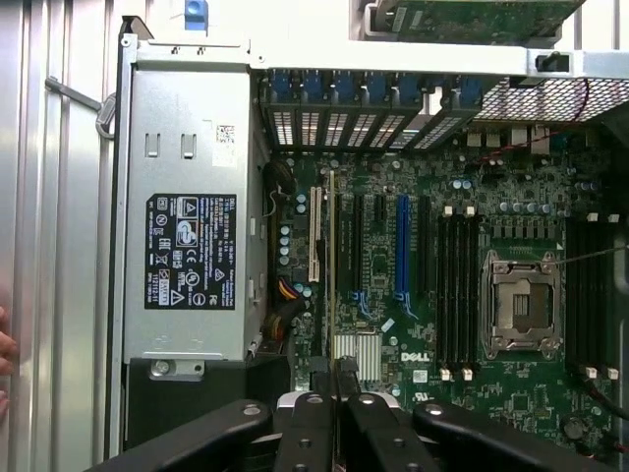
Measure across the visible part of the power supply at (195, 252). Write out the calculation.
True size: about 16.0 cm
Endpoints: (195, 72), (195, 358)
Size in the image = 358 - 72 = 286 px
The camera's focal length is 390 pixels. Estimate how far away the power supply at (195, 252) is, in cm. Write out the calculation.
Depth = focal length * true size / size in the image = 390 * 16.0 / 286 = 21.8 cm
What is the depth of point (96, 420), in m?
0.36
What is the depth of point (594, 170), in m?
0.37
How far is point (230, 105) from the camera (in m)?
0.22
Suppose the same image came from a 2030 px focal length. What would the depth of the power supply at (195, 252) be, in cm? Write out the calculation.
Depth = focal length * true size / size in the image = 2030 * 16.0 / 286 = 113.6 cm
